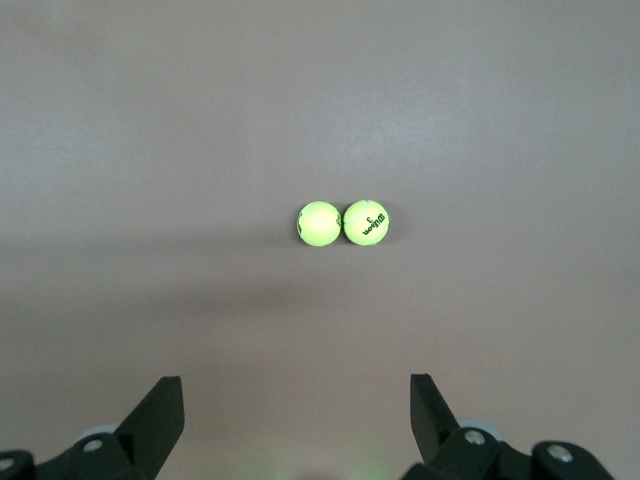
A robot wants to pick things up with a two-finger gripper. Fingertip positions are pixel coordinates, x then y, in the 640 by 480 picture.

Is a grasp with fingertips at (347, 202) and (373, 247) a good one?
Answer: Yes

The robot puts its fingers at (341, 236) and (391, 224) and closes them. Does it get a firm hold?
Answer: Yes

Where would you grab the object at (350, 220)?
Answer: [[361, 192], [366, 250]]

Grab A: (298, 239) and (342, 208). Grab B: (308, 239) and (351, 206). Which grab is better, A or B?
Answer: A

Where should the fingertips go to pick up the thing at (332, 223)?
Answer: [[313, 247], [325, 198]]

